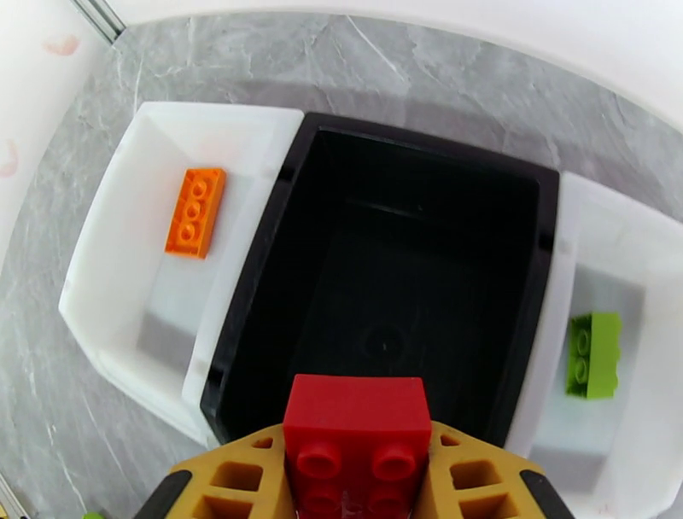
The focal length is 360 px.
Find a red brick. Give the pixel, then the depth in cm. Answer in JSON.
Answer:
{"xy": [357, 431], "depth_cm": 6.3}

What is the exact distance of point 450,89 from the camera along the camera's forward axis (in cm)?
23.9

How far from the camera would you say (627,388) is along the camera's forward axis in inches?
6.52

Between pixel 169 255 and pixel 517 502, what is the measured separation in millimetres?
254

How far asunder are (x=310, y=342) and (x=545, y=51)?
0.307m

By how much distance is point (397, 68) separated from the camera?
0.250 m

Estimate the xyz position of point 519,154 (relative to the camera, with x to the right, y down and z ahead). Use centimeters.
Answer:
(11.6, -7.2, 21.8)

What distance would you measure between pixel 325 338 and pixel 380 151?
0.110 meters

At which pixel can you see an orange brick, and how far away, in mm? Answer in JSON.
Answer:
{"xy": [196, 212], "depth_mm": 232}

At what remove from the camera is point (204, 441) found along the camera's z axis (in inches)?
6.36

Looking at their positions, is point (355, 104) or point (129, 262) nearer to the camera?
point (129, 262)

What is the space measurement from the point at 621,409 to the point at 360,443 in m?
0.209

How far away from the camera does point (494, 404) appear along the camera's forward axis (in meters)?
0.117

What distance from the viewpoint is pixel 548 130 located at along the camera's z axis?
0.219 meters

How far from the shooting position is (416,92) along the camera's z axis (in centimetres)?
24.2

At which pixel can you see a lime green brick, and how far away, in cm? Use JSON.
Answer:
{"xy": [593, 354], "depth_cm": 14.9}

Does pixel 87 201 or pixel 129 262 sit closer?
pixel 129 262

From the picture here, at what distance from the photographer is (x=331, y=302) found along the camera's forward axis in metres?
0.210

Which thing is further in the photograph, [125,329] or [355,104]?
[355,104]

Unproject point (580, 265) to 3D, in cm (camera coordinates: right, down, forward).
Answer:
(14.5, 0.3, 19.1)
